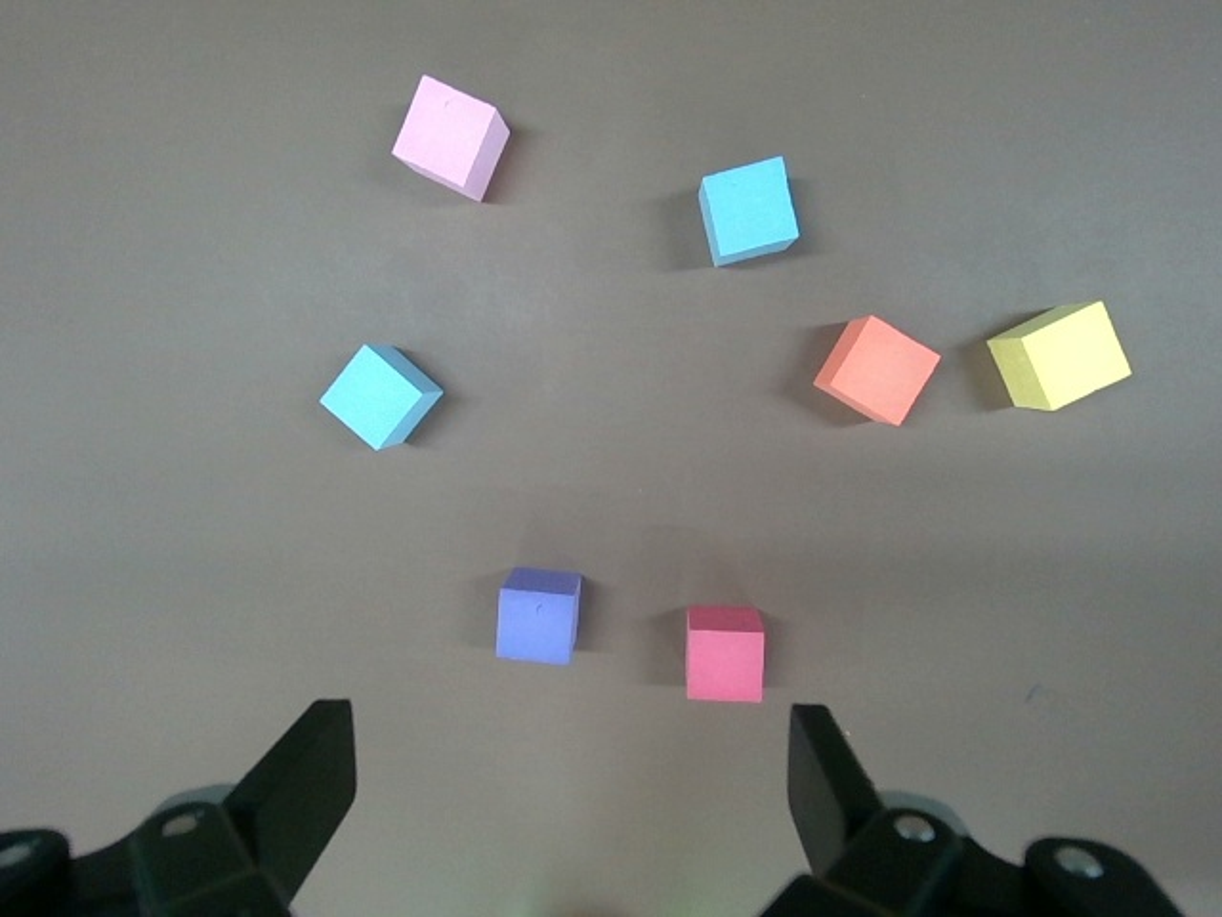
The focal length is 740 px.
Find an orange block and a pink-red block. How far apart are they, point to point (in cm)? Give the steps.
Orange block: at (875, 371), depth ~ 55.6 cm
Pink-red block: at (722, 635), depth ~ 58.9 cm
Gap in the image plane ~ 23.3 cm
Depth gap = 58.9 - 55.6 = 3.3 cm
Distance = sqrt(gap in the image plane**2 + depth gap**2) = sqrt(23.3**2 + 3.3**2) = 23.5 cm
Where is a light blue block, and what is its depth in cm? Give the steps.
Position in the image: (379, 396)
Edges: (347, 367), (416, 424)
Apparent size = sqrt((416 - 347)**2 + (424 - 367)**2) = 89 px
True size ~ 6.9 cm
Depth = focal length * true size / apparent size = 740 * 6.9 / 89 = 57.4 cm
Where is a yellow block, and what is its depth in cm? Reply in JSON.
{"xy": [1062, 354], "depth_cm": 54.4}
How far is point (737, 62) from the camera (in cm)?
58.7
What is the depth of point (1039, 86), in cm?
57.6
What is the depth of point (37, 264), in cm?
64.1
